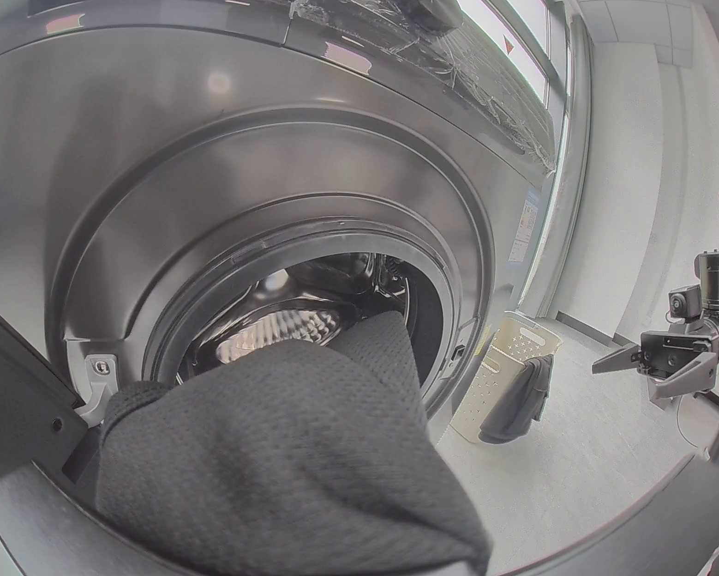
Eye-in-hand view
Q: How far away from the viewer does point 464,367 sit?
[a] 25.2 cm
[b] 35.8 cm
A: [b]
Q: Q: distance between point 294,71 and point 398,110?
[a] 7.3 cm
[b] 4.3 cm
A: [a]
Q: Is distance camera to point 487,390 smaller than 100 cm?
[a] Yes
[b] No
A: [a]
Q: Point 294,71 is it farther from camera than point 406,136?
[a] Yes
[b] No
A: [b]
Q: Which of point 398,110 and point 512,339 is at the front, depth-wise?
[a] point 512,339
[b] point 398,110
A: [b]
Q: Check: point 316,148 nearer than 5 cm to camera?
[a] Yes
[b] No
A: [b]
